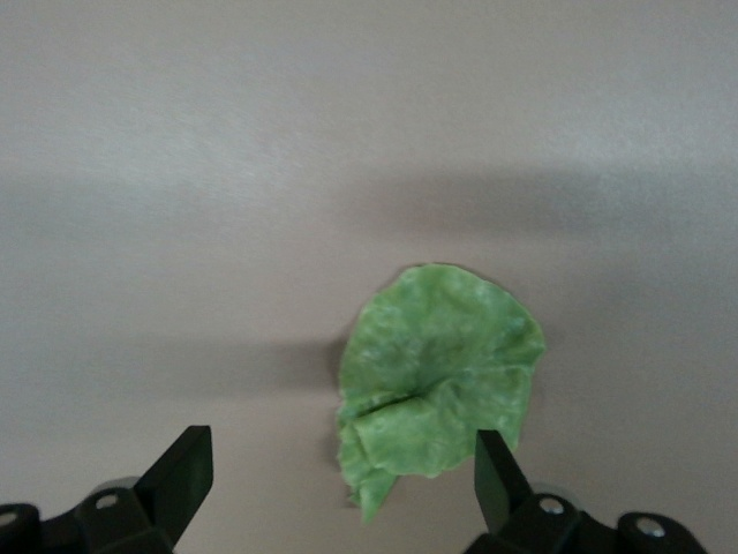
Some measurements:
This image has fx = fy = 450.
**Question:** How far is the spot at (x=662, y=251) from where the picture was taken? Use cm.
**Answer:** Around 23 cm.

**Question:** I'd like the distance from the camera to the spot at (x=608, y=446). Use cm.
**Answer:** Around 25 cm.

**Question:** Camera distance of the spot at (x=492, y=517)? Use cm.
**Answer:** Around 13 cm.

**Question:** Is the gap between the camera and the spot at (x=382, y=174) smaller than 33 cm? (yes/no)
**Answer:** Yes.

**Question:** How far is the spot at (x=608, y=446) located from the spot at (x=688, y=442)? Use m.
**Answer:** Around 0.05 m.

